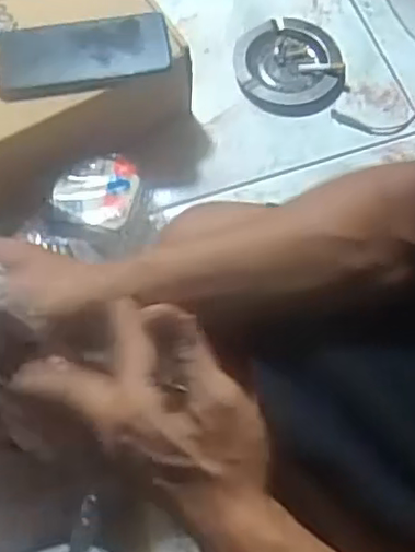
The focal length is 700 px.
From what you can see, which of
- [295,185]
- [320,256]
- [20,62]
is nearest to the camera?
[320,256]

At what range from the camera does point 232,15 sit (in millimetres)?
793

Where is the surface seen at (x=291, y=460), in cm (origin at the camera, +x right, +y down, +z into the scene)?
(6.1, 13.0, 51.0)

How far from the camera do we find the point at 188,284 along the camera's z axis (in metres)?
0.486

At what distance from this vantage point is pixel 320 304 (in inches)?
19.58

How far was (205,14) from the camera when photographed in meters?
0.786

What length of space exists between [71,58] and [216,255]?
27.7 cm

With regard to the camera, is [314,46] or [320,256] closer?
[320,256]

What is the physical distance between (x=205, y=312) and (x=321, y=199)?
0.370ft

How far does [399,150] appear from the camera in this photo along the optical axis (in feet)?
2.378

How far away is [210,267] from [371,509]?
20.6cm

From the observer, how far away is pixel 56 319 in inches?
18.69

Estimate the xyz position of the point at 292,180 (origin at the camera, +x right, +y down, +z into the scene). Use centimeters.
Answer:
(8.8, -9.8, 71.3)

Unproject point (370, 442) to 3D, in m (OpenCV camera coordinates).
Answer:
(0.118, 0.119, 0.512)

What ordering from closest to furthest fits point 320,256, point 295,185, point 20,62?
point 320,256 → point 20,62 → point 295,185

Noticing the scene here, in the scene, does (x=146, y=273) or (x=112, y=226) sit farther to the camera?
(x=112, y=226)

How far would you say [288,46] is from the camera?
764 millimetres

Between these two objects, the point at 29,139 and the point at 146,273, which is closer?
the point at 146,273

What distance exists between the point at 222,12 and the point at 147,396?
545 millimetres

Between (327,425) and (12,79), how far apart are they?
0.403 metres

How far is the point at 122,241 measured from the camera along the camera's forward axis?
64.7cm

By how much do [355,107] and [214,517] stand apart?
0.507 metres

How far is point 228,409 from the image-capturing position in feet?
1.202
